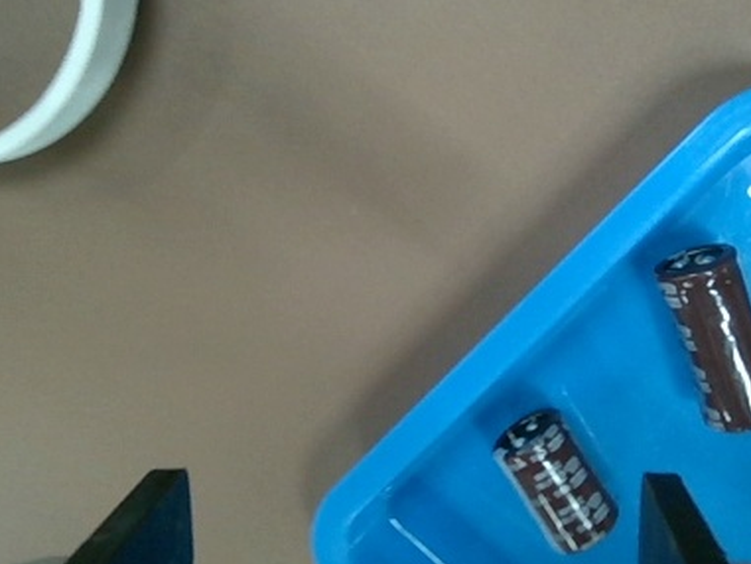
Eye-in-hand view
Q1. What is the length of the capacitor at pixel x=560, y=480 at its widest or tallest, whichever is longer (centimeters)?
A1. 5cm.

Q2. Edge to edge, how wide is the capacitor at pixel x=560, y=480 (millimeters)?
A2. 26mm.

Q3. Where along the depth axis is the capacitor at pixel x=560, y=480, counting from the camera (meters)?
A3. 0.28m.

